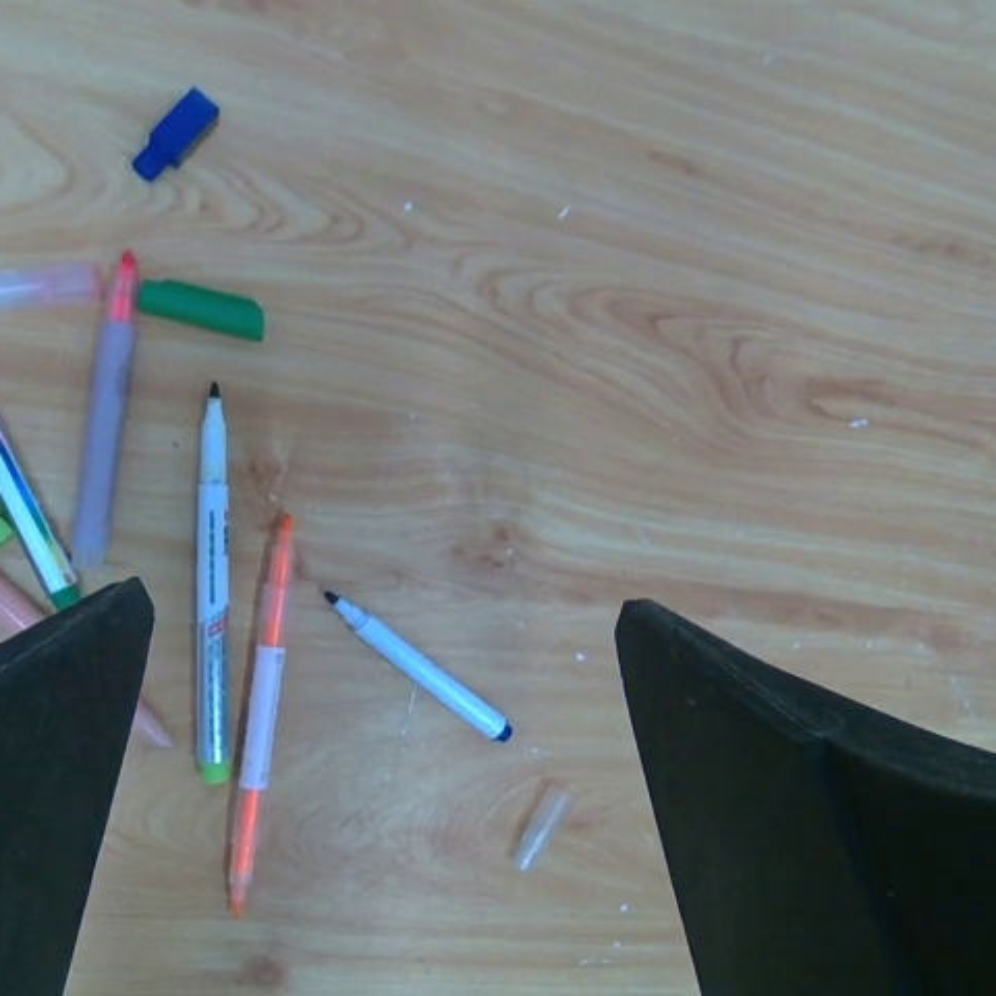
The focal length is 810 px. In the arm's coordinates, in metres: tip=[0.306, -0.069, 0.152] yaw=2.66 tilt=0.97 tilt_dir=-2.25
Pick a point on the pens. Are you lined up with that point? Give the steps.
Pens: at (212, 582)
Going straight down, the gripper lands at: (276, 584)
Gap right in the image ≈ -0.022 m
Gap up in the image ≈ 0.001 m
Image right, in the arm's axes = (cos(yaw), sin(yaw)) = (cos(2.66), sin(2.66)) = (-0.886, 0.463)
Image up, in the arm's axes = (-sin(yaw), cos(yaw)) = (-0.463, -0.886)
Move = gap right * image right + gap up * image up = -0.022 * (-0.886, 0.463) + 0.001 * (-0.463, -0.886) = (0.019, -0.011) m
Target = tip + move = (0.306, -0.069) + (0.019, -0.011) = (0.325, -0.080) m
Length of the move = sqrt(0.019^2 + (-0.011)^2) = 0.022 m
Lined up (within 0.02 m)? 0.022 >= 0.02, so no
